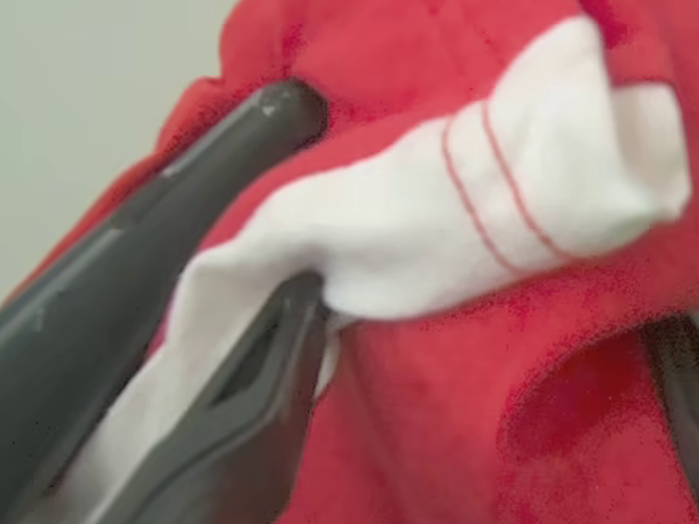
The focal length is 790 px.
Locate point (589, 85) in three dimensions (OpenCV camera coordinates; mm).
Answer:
(24, -18, 78)

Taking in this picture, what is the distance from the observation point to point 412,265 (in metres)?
0.092

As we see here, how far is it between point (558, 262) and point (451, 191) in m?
0.014

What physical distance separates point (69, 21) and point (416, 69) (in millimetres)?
580

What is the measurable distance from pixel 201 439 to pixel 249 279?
27mm

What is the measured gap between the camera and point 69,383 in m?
0.111

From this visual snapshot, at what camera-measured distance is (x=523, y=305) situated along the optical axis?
89 mm

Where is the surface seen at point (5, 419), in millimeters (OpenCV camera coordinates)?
(-44, 20, 110)

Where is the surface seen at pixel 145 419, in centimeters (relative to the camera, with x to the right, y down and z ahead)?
(-2.6, 2.0, 10.8)

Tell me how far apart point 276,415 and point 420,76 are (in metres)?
0.046

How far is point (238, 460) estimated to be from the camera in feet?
0.264

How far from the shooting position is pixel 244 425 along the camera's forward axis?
82 mm

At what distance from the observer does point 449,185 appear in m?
0.087

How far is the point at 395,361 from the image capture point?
0.099 m

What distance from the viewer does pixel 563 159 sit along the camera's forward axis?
0.254 ft

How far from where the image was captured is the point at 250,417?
0.274 ft
